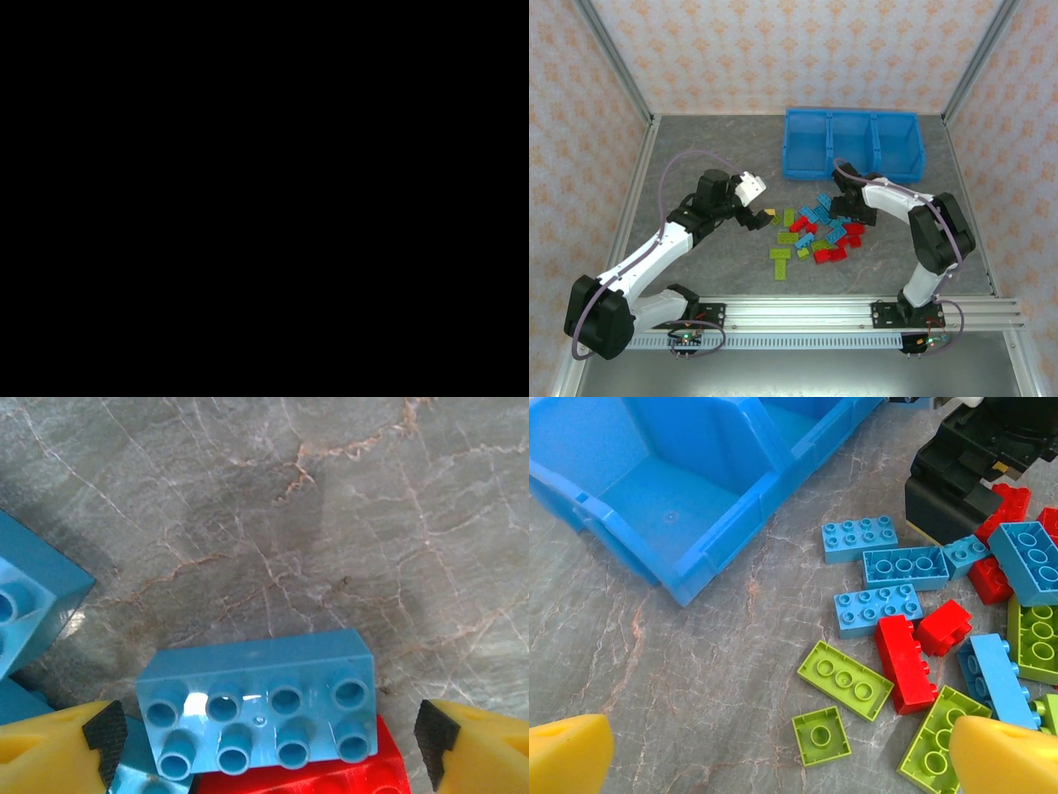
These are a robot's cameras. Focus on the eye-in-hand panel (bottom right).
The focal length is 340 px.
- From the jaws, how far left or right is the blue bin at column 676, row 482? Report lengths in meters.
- left 0.125 m
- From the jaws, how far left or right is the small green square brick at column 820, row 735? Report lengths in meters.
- right 0.028 m
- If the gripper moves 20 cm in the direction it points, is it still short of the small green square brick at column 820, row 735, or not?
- no
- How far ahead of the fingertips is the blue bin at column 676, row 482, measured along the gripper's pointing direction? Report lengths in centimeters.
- 35.5 cm
